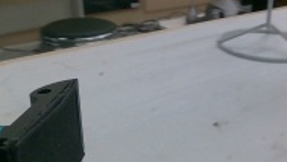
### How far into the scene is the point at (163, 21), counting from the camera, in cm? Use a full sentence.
The z-distance from the camera to the point at (163, 21) is 302.6 centimeters.

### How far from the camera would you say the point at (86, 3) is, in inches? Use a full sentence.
The z-distance from the camera to the point at (86, 3) is 107.5 inches.

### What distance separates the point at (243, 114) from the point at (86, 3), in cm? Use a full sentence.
The direct distance between the point at (243, 114) and the point at (86, 3) works out to 259.3 centimeters.

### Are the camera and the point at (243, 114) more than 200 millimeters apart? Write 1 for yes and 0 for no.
1

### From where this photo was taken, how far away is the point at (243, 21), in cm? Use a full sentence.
The range from the camera to the point at (243, 21) is 57.8 centimeters.

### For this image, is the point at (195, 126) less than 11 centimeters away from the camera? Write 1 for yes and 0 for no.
0

